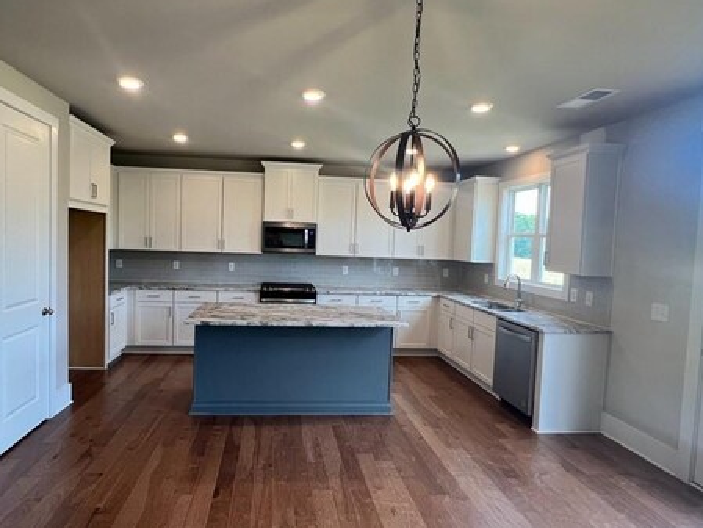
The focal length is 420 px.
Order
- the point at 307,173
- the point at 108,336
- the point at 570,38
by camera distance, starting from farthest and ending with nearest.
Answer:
the point at 307,173 → the point at 108,336 → the point at 570,38

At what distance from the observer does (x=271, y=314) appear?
12.0 feet

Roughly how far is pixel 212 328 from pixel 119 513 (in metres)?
1.60

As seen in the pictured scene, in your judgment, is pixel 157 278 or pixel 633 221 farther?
pixel 157 278

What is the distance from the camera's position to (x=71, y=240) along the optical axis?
13.8 ft

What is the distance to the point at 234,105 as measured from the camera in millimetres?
3362

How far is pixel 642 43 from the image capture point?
2347 mm

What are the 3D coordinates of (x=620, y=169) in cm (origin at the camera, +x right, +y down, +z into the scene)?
(222, -79, 374)

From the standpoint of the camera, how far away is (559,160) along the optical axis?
4.05 meters

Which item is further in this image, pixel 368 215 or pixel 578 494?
pixel 368 215

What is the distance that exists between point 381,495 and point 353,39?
265cm

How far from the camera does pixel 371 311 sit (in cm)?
419

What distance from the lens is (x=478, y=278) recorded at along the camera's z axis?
5.97 metres

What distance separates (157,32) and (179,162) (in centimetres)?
364

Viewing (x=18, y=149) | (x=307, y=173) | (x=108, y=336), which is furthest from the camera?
(x=307, y=173)

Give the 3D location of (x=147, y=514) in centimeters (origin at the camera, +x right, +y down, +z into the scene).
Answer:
(-113, 138, 223)

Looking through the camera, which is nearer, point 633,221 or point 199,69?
point 199,69

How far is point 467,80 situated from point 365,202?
9.90 feet

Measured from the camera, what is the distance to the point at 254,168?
572 centimetres

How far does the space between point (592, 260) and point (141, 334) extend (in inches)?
196

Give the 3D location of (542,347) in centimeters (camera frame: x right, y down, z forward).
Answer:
(158, 69, 371)

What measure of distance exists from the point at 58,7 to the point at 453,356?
496 centimetres

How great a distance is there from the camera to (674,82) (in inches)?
114
